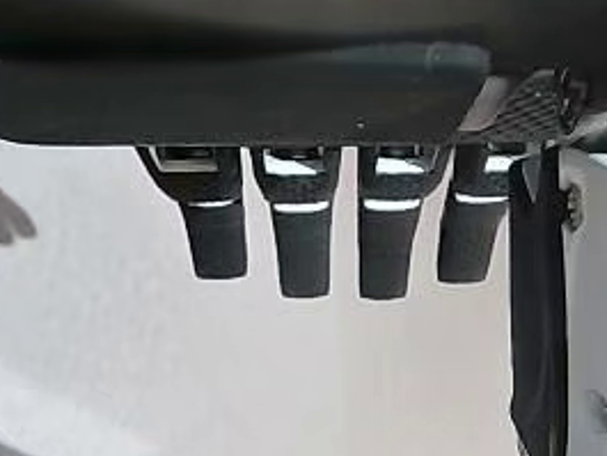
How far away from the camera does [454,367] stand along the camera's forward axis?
1.07m

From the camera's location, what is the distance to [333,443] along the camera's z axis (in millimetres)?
921

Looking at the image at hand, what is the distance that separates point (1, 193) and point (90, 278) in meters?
0.11

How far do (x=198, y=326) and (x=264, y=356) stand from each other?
0.10 meters

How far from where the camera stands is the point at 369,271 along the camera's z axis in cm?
20.2

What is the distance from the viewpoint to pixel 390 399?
985mm

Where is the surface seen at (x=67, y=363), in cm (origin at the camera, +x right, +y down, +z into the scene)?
(-22.1, 12.8, 70.3)

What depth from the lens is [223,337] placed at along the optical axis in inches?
31.90

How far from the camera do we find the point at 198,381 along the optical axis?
2.599ft

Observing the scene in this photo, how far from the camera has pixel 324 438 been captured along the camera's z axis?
2.994 ft

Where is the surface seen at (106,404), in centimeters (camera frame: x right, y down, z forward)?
(-19.3, 17.4, 72.7)

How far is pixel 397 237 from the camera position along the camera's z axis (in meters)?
0.19

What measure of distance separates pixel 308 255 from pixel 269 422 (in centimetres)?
69.6

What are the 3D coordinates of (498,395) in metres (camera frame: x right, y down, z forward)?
(0.312, 0.266, 1.146)

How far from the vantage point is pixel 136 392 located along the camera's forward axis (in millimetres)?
747
